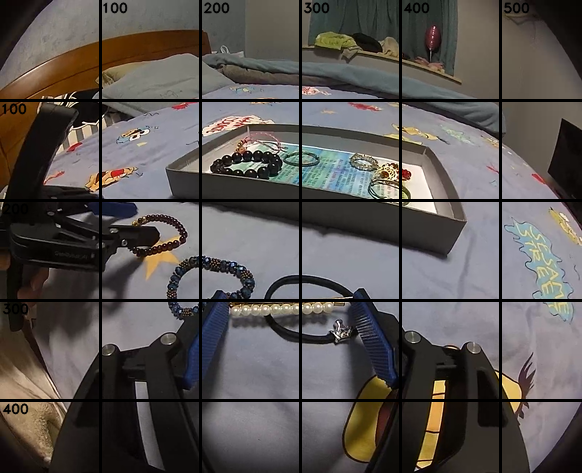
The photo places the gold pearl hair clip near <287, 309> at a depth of 5 inches.
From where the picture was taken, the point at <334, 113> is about 21 inches away.
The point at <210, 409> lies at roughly 3 inches from the camera.
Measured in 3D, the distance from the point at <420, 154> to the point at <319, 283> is 10 inches.
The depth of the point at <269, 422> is 3 inches.
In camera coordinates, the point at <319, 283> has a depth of 5 inches.
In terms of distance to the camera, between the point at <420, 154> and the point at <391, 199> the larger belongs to the point at <420, 154>.
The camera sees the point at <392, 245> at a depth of 6 inches.
